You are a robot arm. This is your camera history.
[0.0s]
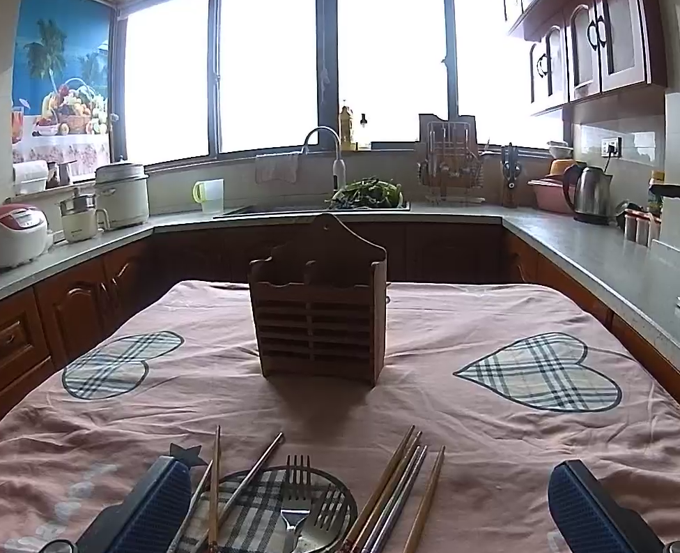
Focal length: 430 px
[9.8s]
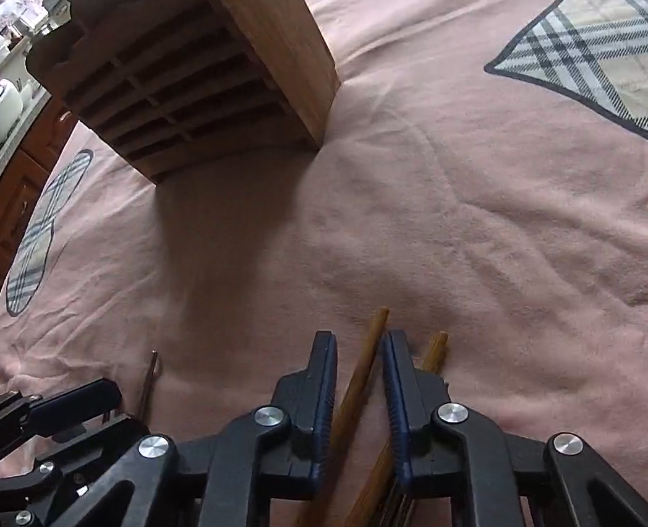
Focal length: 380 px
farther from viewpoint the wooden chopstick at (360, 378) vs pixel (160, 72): pixel (160, 72)
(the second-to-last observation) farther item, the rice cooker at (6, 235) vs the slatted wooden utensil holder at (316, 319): the rice cooker
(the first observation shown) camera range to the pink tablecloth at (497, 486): 29.1 cm
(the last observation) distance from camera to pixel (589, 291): 10.0 cm
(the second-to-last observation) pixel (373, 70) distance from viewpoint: 218.1 cm
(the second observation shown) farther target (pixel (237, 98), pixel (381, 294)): pixel (237, 98)
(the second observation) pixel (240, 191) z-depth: 20.0 cm
